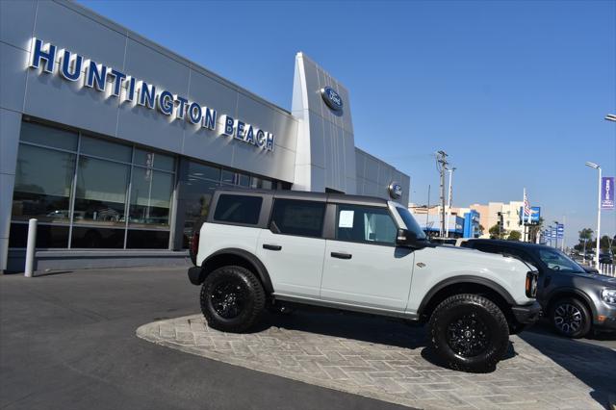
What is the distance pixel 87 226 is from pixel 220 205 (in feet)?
24.4

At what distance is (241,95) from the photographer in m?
17.0

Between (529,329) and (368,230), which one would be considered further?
(529,329)

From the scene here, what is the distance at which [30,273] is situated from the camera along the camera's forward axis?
10016 millimetres

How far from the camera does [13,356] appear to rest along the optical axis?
4.99 metres

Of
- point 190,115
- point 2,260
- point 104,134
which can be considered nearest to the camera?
point 2,260

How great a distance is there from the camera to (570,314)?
27.3ft

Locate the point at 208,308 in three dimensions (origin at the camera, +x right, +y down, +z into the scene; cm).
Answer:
(-137, 143, 636)

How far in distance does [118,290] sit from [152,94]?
6414 millimetres

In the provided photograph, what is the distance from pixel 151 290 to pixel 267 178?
10215 mm

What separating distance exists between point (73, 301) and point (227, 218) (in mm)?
3406

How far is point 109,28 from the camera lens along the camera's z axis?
39.7 ft

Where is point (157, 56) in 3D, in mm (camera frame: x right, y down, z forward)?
(-4434, -4377, 13578)

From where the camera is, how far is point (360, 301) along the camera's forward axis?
573 cm

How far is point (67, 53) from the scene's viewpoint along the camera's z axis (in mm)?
10992

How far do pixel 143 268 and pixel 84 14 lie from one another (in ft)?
22.7

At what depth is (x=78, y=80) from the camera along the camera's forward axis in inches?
446

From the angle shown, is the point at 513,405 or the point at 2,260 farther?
the point at 2,260

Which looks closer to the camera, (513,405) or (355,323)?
(513,405)

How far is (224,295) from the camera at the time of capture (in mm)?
6297

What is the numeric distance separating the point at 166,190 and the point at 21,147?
4.81m

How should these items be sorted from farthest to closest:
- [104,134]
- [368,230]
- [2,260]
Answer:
1. [104,134]
2. [2,260]
3. [368,230]

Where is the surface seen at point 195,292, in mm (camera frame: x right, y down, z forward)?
(-2431, 1888, 10000)
